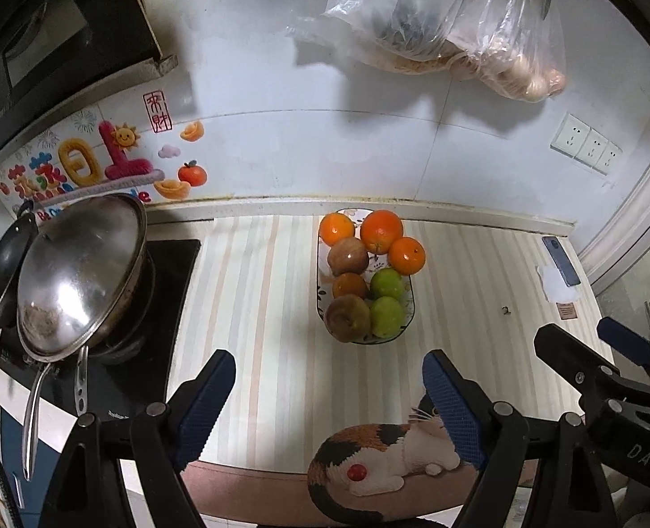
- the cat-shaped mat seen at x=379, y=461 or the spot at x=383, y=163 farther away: The spot at x=383, y=163.
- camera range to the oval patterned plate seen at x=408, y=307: 0.424m.
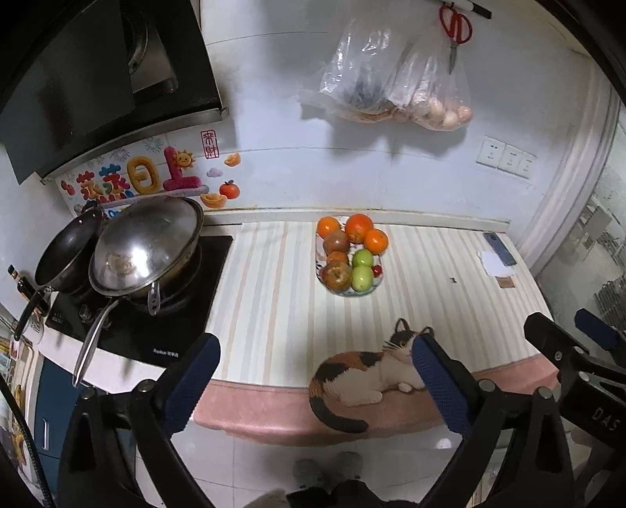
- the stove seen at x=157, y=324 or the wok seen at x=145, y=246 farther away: The stove.
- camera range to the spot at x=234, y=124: 0.481m.
